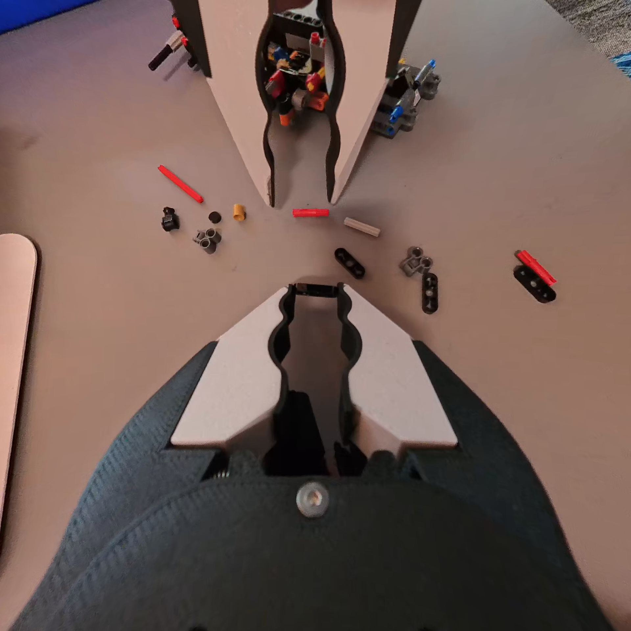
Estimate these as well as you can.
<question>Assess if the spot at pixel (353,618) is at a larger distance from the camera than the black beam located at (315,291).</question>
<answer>no</answer>
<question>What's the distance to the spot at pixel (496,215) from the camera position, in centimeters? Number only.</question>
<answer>16.1</answer>
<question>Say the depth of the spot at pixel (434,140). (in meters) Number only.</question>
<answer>0.180</answer>
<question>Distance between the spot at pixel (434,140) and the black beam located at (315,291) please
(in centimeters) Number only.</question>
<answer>14.1</answer>
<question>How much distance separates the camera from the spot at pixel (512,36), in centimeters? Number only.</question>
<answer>19.4</answer>
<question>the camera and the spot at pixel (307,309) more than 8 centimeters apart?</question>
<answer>yes</answer>
